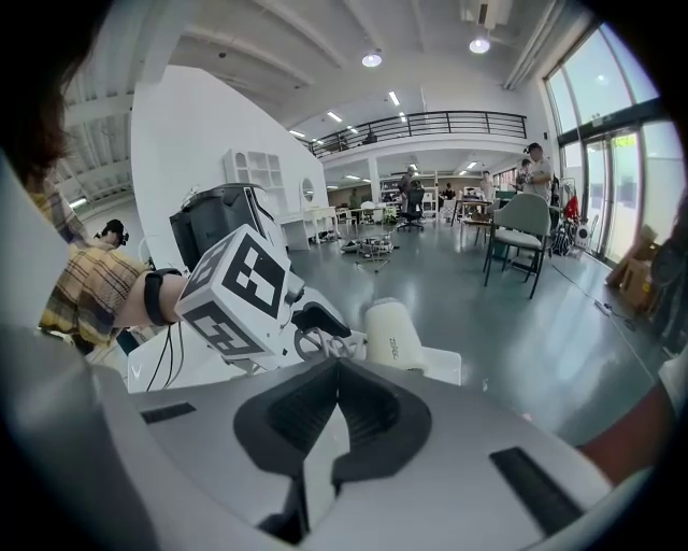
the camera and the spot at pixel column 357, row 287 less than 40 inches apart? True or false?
false
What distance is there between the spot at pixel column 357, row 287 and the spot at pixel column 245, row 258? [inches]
53.5
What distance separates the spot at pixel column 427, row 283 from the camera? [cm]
135.6
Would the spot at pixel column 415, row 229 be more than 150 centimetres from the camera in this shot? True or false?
true
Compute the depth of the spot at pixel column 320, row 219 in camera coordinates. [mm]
3446
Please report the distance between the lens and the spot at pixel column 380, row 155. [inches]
171.3
